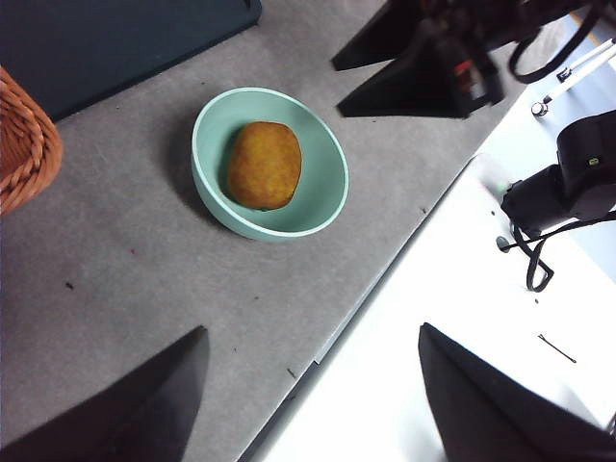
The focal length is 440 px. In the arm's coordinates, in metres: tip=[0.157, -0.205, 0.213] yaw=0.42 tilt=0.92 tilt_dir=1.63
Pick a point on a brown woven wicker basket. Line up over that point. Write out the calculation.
Brown woven wicker basket: pixel (31, 143)
Spot straight below the gripper: (190, 409)
Error right in the picture: about -0.113 m
Error up in the picture: about 0.122 m
Picture right, in the arm's axes = (cos(yaw), sin(yaw)) = (cos(0.42), sin(0.42)) = (0.913, 0.408)
Picture up, in the arm's axes = (-sin(yaw), cos(yaw)) = (-0.408, 0.913)
Move = error right * picture right + error up * picture up = -0.113 * (0.913, 0.408) + 0.122 * (-0.408, 0.913) = (-0.153, 0.065) m
Goal = tip + move = (0.157, -0.205) + (-0.153, 0.065) = (0.004, -0.140) m
Distance to move = sqrt((-0.153)^2 + 0.065^2) = 0.166 m
Lined up to begin with (within 0.02 m)? 0.166 >= 0.02, so no
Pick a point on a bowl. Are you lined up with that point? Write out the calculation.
Bowl: pixel (315, 206)
Spot straight below the gripper: (190, 409)
Error right in the picture: about 0.070 m
Error up in the picture: about 0.147 m
Picture right, in the arm's axes = (cos(yaw), sin(yaw)) = (cos(0.42), sin(0.42)) = (0.913, 0.408)
Picture up, in the arm's axes = (-sin(yaw), cos(yaw)) = (-0.408, 0.913)
Move = error right * picture right + error up * picture up = 0.070 * (0.913, 0.408) + 0.147 * (-0.408, 0.913) = (0.004, 0.163) m
Goal = tip + move = (0.157, -0.205) + (0.004, 0.163) = (0.161, -0.042) m
Distance to move = sqrt(0.004^2 + 0.163^2) = 0.163 m
Lined up (within 0.02 m)? 0.163 >= 0.02, so no
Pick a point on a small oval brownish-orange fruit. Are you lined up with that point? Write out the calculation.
Small oval brownish-orange fruit: pixel (264, 170)
Spot straight below the gripper: (190, 409)
Error right in the picture: about 0.024 m
Error up in the picture: about 0.158 m
Picture right, in the arm's axes = (cos(yaw), sin(yaw)) = (cos(0.42), sin(0.42)) = (0.913, 0.408)
Picture up, in the arm's axes = (-sin(yaw), cos(yaw)) = (-0.408, 0.913)
Move = error right * picture right + error up * picture up = 0.024 * (0.913, 0.408) + 0.158 * (-0.408, 0.913) = (-0.043, 0.154) m
Goal = tip + move = (0.157, -0.205) + (-0.043, 0.154) = (0.114, -0.051) m
Distance to move = sqrt((-0.043)^2 + 0.154^2) = 0.160 m
Lined up (within 0.02 m)? 0.160 >= 0.02, so no
